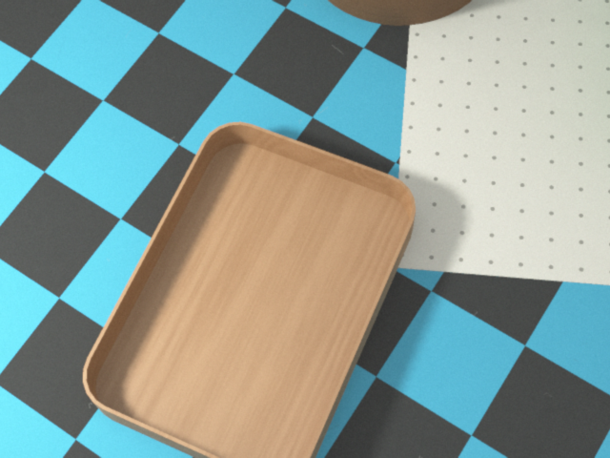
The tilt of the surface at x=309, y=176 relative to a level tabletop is 0°.
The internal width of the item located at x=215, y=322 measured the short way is 4.5 in.
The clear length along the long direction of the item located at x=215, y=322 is 6.4 in.
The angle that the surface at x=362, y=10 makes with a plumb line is 14°.
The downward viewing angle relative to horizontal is 66°.
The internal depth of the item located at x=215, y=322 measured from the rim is 0.8 in.
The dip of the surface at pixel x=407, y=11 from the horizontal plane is 77°.
